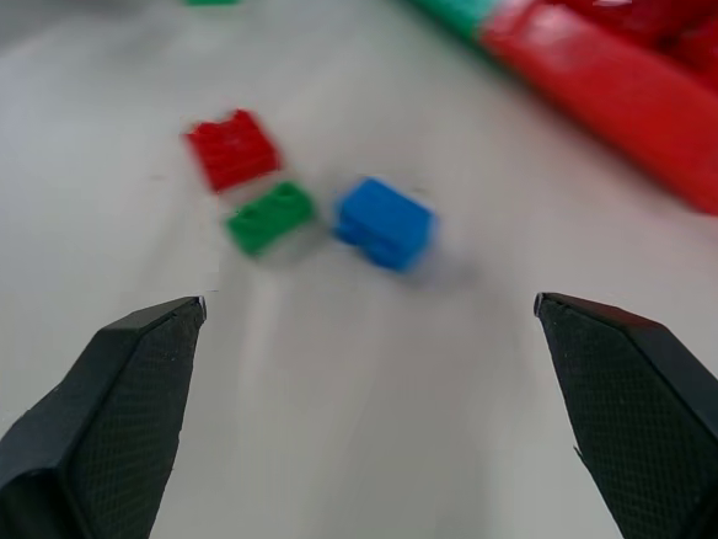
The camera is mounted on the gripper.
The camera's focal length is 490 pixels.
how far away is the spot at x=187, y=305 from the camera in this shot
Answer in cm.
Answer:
9.3 centimeters.
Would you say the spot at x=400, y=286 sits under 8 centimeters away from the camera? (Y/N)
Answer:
N.
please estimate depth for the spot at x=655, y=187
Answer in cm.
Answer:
20.2 centimeters.
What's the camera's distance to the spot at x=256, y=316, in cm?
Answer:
17.4 centimeters.
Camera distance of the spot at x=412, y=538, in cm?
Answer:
13.1 centimeters.
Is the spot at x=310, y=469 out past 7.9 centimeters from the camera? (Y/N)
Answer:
Y.
